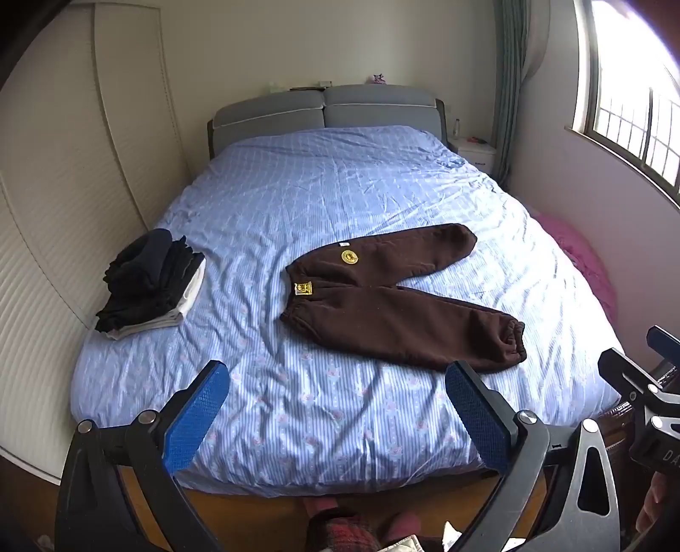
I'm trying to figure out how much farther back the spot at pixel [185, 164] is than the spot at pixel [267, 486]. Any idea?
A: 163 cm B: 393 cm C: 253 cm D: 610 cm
A
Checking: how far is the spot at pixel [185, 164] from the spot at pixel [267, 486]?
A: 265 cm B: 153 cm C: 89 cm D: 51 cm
A
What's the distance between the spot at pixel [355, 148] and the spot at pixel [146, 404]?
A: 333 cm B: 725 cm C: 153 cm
C
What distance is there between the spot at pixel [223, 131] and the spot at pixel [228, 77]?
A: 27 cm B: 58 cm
B
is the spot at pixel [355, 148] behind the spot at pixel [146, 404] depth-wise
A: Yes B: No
A
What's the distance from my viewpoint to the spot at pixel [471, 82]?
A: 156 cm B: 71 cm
A
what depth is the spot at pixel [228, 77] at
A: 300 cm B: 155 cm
B
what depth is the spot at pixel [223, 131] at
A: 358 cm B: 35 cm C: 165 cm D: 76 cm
C
